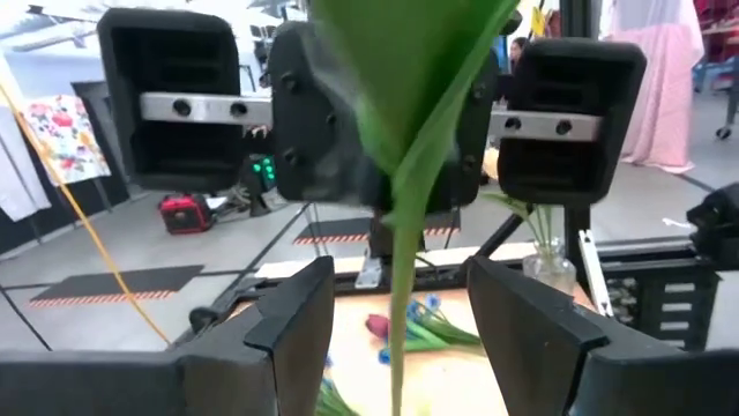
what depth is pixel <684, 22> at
3.0 m
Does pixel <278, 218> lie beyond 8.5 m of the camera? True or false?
false
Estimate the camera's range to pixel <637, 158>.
3.7 m
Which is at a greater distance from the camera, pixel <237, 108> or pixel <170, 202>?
pixel <170, 202>
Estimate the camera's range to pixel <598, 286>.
0.7 m
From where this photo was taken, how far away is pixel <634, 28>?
3.4 m
